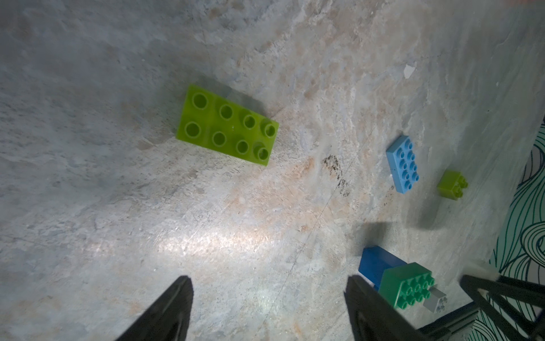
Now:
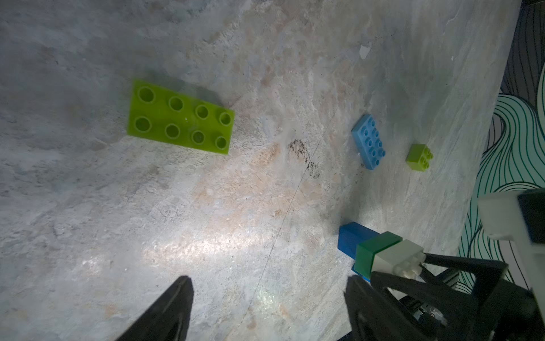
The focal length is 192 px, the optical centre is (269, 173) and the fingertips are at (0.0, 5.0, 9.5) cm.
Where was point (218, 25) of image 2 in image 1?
[270, 35]
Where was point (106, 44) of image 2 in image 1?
[164, 47]
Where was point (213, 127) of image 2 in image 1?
[257, 138]
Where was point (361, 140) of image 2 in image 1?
[395, 162]
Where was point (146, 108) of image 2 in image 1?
[197, 114]
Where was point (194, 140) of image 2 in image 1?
[238, 149]
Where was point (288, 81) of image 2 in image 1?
[331, 96]
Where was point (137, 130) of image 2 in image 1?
[186, 135]
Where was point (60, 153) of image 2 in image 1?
[110, 149]
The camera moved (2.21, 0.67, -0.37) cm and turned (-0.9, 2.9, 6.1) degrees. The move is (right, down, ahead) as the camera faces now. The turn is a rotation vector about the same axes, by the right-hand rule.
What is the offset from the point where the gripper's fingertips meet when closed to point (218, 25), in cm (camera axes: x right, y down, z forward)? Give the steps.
Match in image 1: (270, 35)
Lens distortion: small
Corrected for the turn = (270, 35) rotated by (0.9, -2.9, -6.1) degrees = (245, 31)
Shift in x = 245 - 218 = 27 px
Pixels from centre = 245 - 269 = -24 px
Depth = (focal length * move right - pixels from centre * move ahead) / shift = (192 * 2.21 - (-24) * (-0.37)) / 27 = (424.32 - 8.88) / 27 = 415.44 / 27 = 15.4 cm
Right of the camera: about -4.1 cm
Down from the camera: about -11.2 cm
Offset = (right, down, depth) - fingertips = (-4.1, -11.2, 15.4) - (0.0, 5.0, 9.5) = (-4.1, -16.2, 5.9) cm
Between the fingers? no
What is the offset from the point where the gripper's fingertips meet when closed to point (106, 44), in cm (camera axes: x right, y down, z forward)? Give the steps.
Match in image 1: (164, 47)
Lens distortion: small
Corrected for the turn = (164, 47) rotated by (0.9, -2.9, -6.1) degrees = (136, 51)
Shift in x = 136 - 106 = 30 px
Pixels from centre = 136 - 269 = -133 px
Depth = (focal length * move right - pixels from centre * move ahead) / shift = (192 * 2.21 - (-133) * (-0.37)) / 30 = (424.32 - 49.21) / 30 = 375.11 / 30 = 12.5 cm
Right of the camera: about -10.7 cm
Down from the camera: about -7.9 cm
Offset = (right, down, depth) - fingertips = (-10.7, -7.9, 12.5) - (0.0, 5.0, 9.5) = (-10.7, -12.9, 3.0) cm
Between the fingers? no
